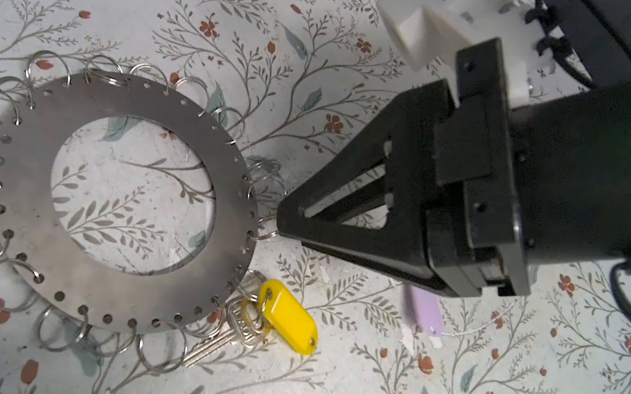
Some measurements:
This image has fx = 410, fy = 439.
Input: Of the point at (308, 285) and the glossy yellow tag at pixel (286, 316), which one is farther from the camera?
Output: the point at (308, 285)
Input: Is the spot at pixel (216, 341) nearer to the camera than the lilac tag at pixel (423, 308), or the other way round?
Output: the spot at pixel (216, 341)
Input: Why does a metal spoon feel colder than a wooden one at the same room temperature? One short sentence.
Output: Metal conducts heat away from your hand faster than wood does.
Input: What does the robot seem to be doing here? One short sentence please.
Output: It seems to be handling one of the small wire rings on the edge of a flat metal ring.
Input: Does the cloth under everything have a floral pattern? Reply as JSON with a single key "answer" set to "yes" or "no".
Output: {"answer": "yes"}
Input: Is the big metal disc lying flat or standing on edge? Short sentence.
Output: The metal disc is lying flat.
